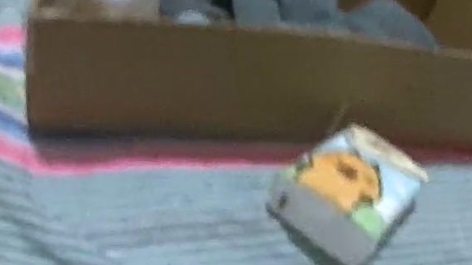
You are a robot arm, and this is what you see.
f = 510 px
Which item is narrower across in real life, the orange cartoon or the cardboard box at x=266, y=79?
The orange cartoon

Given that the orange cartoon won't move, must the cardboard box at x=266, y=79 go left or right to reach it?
Right

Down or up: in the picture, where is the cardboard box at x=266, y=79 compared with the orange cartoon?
Up

